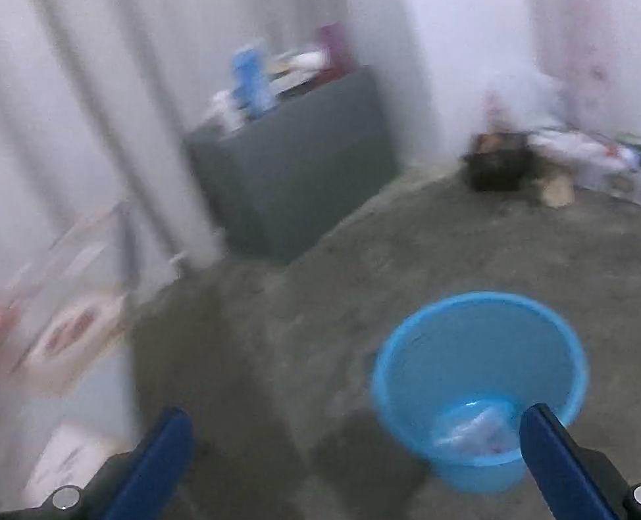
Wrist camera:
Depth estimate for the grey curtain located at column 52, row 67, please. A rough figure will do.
That's 871 millimetres.
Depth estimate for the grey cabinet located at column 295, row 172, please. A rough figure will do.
That's 1090 millimetres.
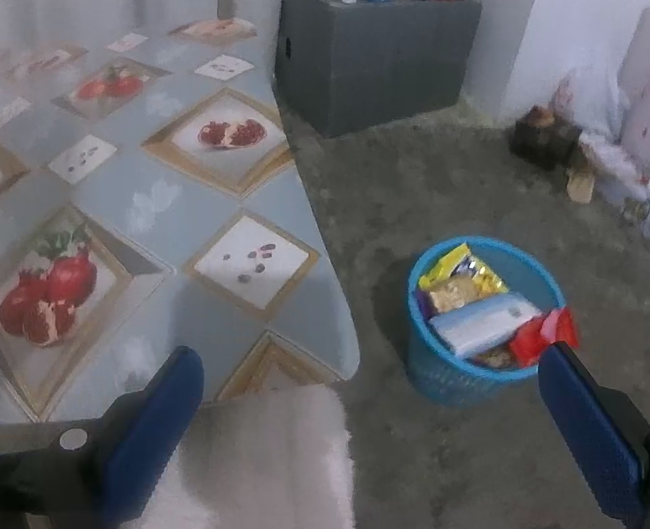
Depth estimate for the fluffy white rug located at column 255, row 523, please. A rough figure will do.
That's 178 millimetres.
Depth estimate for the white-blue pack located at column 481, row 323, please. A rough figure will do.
That's 515 millimetres.
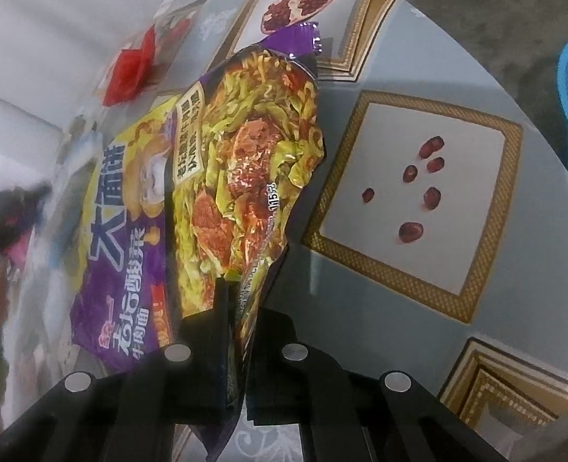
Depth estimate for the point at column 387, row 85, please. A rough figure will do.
That's 111 millimetres.
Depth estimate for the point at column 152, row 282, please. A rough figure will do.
That's 116 millimetres.
